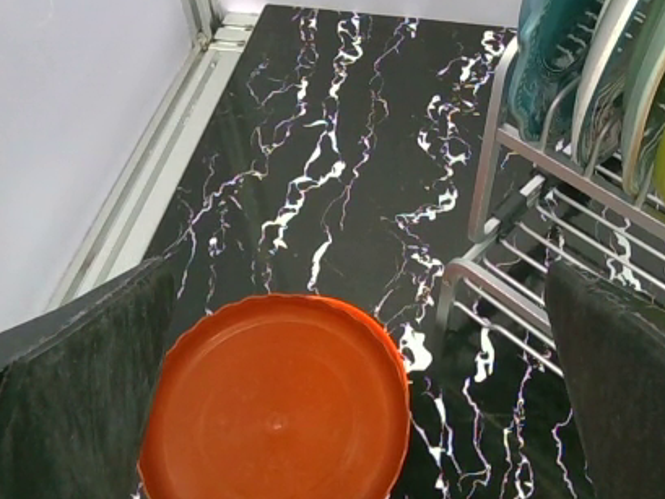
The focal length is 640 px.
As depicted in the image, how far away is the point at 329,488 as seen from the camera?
0.413 metres

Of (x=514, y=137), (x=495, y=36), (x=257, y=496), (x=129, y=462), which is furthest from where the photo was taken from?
(x=495, y=36)

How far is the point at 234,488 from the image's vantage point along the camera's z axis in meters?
0.414

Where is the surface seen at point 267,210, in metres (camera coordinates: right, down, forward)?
(-0.057, -0.035, 0.567)

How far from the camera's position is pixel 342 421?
0.434 m

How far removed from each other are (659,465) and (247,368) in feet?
1.251

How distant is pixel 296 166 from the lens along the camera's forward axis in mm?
593

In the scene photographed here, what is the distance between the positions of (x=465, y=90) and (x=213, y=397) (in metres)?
0.392

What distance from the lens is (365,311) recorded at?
0.502 meters

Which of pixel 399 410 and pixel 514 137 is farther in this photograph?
pixel 399 410

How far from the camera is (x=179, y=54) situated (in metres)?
0.730

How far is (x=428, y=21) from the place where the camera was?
70.6 centimetres

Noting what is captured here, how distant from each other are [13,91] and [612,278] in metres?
0.489

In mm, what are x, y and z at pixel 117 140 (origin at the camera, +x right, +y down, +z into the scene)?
(-212, -109, 635)

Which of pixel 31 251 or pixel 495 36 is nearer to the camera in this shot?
pixel 31 251

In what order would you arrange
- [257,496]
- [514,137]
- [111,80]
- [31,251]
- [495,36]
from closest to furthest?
[514,137] < [257,496] < [31,251] < [111,80] < [495,36]

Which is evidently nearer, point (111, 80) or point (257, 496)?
point (257, 496)

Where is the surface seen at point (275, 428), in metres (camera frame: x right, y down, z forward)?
(-0.037, 0.118, 0.435)

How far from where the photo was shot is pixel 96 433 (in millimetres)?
111

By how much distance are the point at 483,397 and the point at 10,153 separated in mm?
399

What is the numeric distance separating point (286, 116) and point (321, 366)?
0.927ft

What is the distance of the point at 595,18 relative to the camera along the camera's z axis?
26.2 centimetres

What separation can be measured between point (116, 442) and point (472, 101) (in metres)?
0.569
